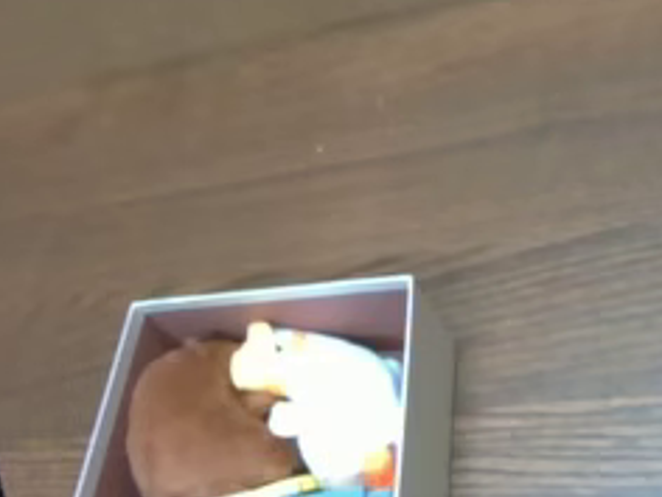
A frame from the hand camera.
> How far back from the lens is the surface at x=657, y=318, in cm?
~55.2 centimeters.
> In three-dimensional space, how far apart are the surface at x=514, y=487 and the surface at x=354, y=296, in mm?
~144 millimeters.
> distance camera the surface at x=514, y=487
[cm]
~53.6 centimeters.
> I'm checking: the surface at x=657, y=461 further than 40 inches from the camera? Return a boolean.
False
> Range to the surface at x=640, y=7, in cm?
~68.8 centimeters.
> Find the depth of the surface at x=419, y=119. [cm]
~71.5 centimeters.
